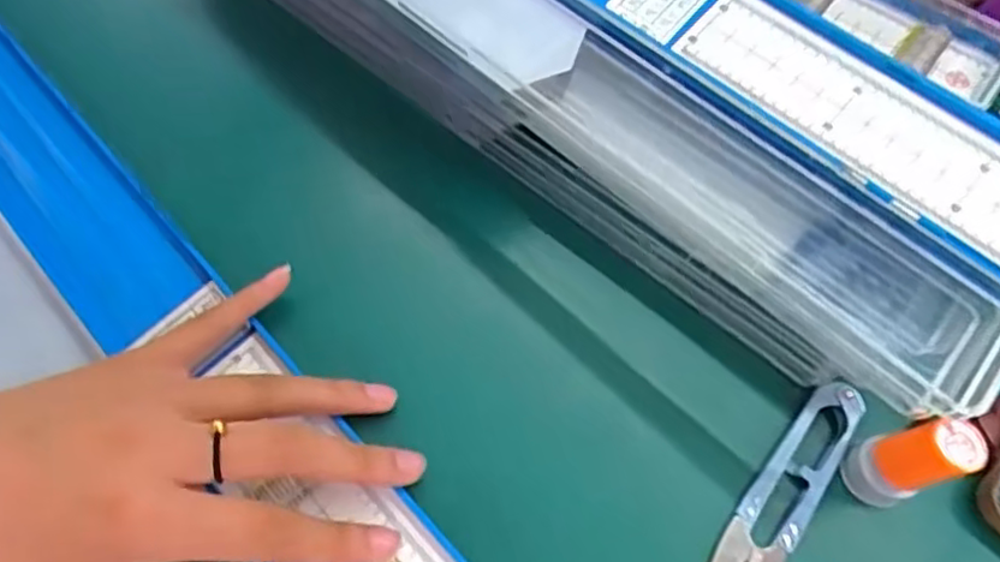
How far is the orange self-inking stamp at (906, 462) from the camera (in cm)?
27.1
